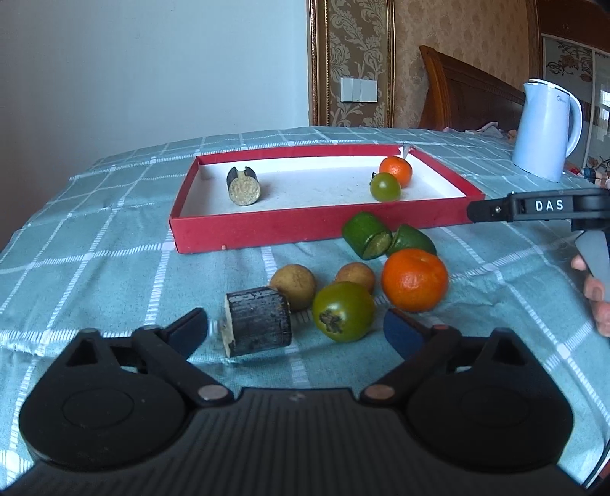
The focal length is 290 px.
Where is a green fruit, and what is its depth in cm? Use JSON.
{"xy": [407, 236], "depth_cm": 20.7}
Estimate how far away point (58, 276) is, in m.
0.199
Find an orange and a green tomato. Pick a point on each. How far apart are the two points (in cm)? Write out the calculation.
Orange: at (414, 276), depth ~ 16.2 cm
Green tomato: at (344, 307), depth ~ 14.4 cm
Gap in the image plane ~ 4.8 cm
Depth gap = 16.2 - 14.4 = 1.8 cm
Straight-line distance = sqrt(gap in the image plane**2 + depth gap**2) = sqrt(4.8**2 + 1.8**2) = 5.1 cm
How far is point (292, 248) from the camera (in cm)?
23.9
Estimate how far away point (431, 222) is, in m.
0.259
